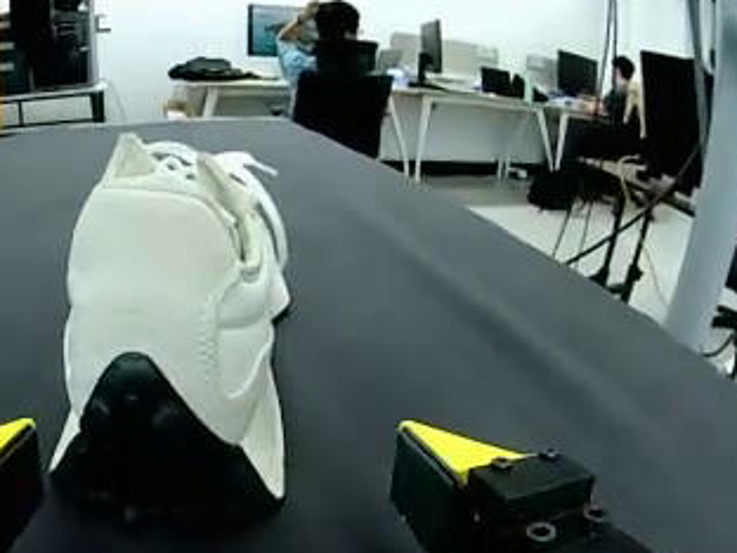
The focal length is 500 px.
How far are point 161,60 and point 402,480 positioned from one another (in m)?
3.364

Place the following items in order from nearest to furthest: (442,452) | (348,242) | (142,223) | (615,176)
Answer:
1. (442,452)
2. (142,223)
3. (348,242)
4. (615,176)

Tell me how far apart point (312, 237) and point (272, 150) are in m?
0.404

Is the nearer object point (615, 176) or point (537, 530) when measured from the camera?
point (537, 530)

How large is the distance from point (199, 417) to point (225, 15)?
3397 millimetres

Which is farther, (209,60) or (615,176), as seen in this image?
(209,60)

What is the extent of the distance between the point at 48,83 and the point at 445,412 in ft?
9.520

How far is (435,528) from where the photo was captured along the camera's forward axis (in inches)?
3.78

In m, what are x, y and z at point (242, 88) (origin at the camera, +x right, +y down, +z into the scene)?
(-0.694, -1.088, 2.672)

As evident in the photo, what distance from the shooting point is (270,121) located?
43.31 inches

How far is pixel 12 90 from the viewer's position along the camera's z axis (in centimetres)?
216.6

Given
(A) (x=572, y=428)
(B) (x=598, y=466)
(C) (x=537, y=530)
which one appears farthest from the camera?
(A) (x=572, y=428)

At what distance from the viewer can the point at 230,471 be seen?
15.5cm

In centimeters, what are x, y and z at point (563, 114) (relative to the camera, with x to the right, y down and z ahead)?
(173.0, -128.7, 387.3)

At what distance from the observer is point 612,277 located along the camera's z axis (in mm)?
2543

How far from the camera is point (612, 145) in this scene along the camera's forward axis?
3.951m

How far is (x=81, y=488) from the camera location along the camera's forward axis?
0.148 metres

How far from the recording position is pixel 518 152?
4479 mm

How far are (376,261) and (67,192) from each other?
1.207ft

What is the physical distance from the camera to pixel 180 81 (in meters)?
2.640

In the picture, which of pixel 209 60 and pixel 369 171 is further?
pixel 209 60

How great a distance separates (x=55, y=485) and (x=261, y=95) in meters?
3.214

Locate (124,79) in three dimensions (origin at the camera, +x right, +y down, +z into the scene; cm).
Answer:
(-153.7, -130.0, 277.7)
